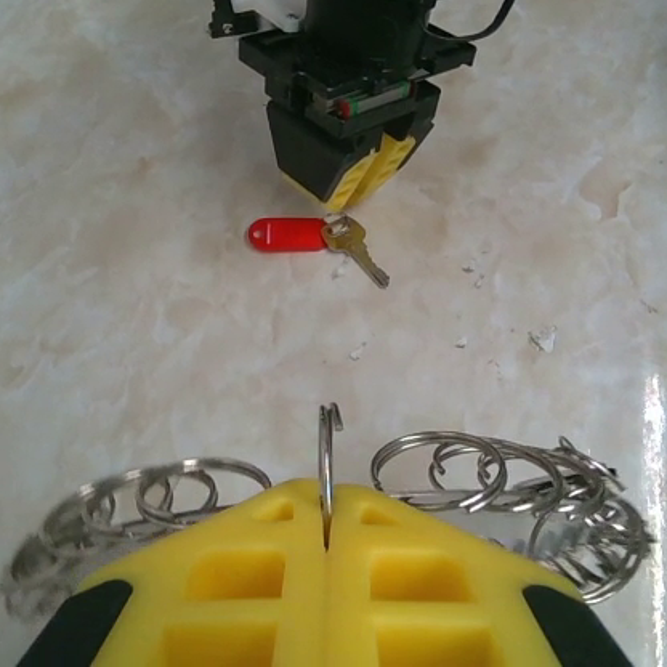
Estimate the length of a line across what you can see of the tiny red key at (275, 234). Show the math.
Actual size ≈ 4.3 cm
Edge pixels: (247, 236), (321, 232)
Size in pixels = √((321 - 247)² + (236 - 232)²) = 74 px
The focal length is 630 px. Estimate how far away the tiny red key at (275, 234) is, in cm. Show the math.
Distance from the camera = focal length · actual size / size in pixels = 630 · 4.3 / 74 = 36.6 cm
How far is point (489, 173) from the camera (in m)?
0.39
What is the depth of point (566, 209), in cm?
36.8
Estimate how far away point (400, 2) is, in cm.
26.0
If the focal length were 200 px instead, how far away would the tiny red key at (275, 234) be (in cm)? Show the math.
Distance from the camera = focal length · actual size / size in pixels = 200 · 4.3 / 74 = 11.6 cm
